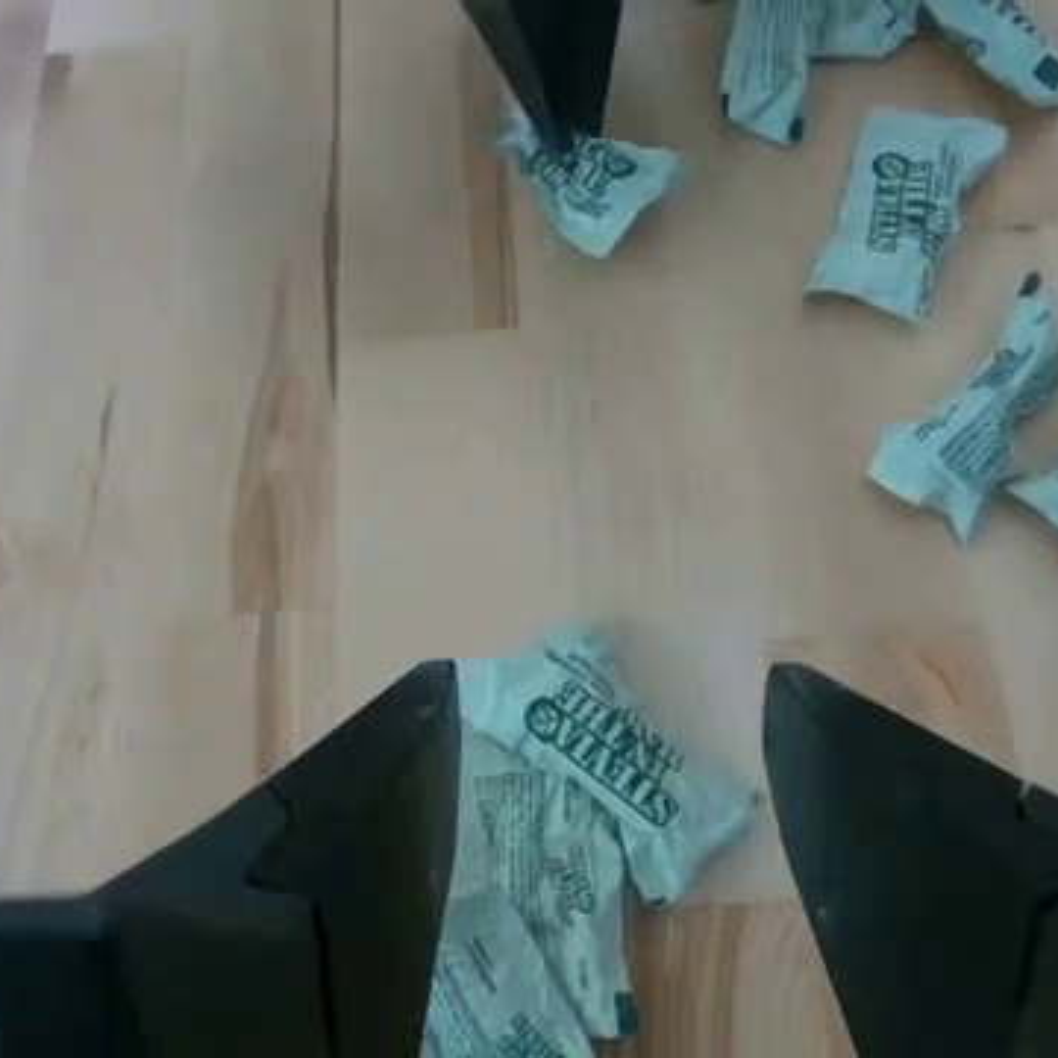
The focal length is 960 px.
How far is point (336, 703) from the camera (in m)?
0.19
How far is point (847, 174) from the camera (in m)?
0.23
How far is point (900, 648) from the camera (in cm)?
18.7
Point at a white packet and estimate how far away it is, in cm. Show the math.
Position in the image: (551, 703)
Edges: (513, 658), (712, 854)
Size in the image = sqrt((712 - 513)**2 + (854 - 658)**2) = 279 px
Physical size ~ 5.2 cm
Depth = focal length * physical size / size in the image = 960 * 5.2 / 279 = 17.9 cm
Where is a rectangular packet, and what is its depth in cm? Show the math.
Position in the image: (927, 157)
Edges: (847, 189), (959, 227)
Size in the image = sqrt((959 - 847)**2 + (227 - 189)**2) = 118 px
Physical size ~ 2.6 cm
Depth = focal length * physical size / size in the image = 960 * 2.6 / 118 = 21.2 cm
